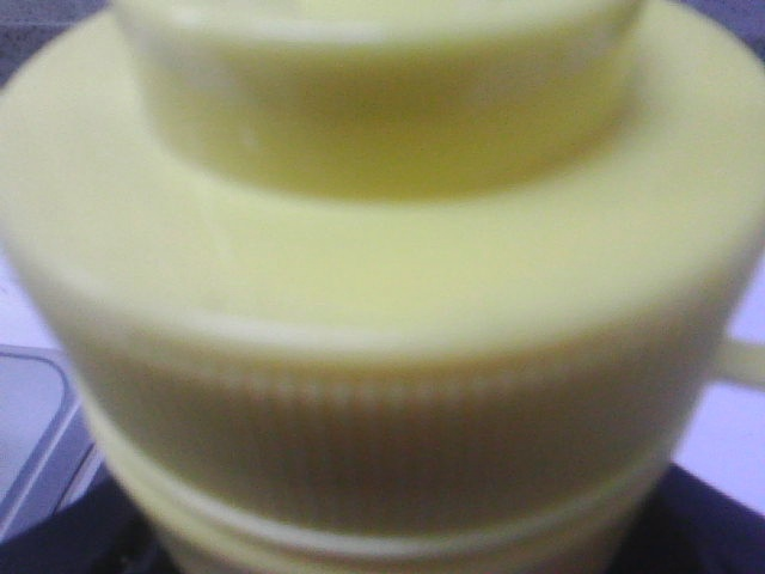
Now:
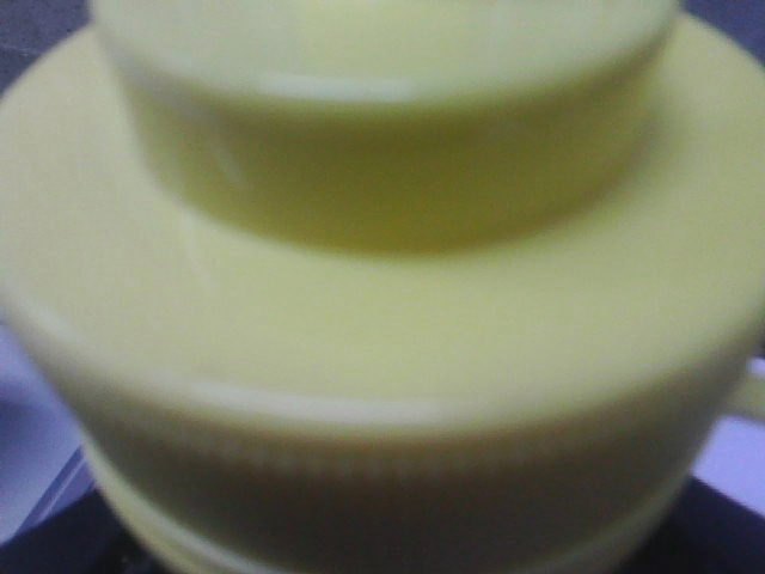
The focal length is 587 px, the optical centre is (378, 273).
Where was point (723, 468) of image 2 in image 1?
out of view
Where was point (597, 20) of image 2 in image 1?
out of view
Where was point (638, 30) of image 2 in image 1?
out of view
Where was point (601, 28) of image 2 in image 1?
out of view
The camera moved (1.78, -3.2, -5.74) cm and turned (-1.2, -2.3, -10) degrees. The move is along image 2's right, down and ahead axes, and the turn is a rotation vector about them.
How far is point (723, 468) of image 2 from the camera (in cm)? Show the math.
Same point in image 1: out of view, so can't triangulate
Estimated depth ≈ 28.5 cm
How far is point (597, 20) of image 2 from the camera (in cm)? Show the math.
Same point in image 1: out of view, so can't triangulate
Estimated depth ≈ 7.3 cm
